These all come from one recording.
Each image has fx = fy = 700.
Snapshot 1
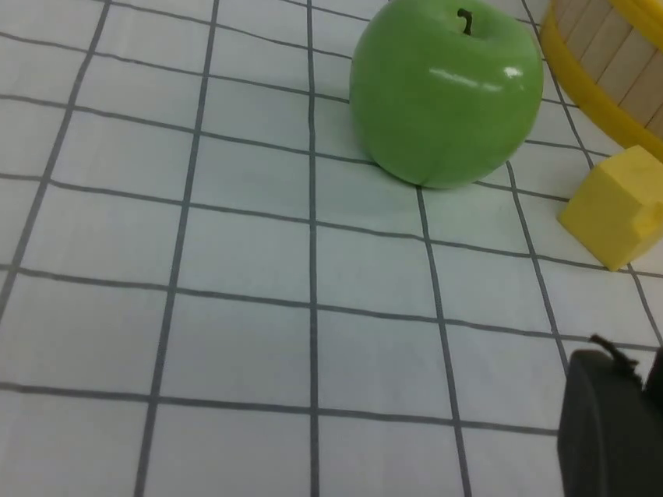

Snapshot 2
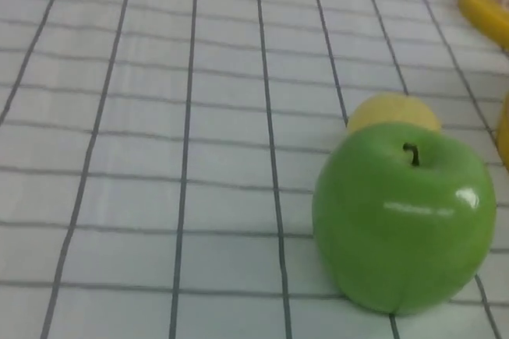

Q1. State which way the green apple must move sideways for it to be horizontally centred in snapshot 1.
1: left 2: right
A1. 1

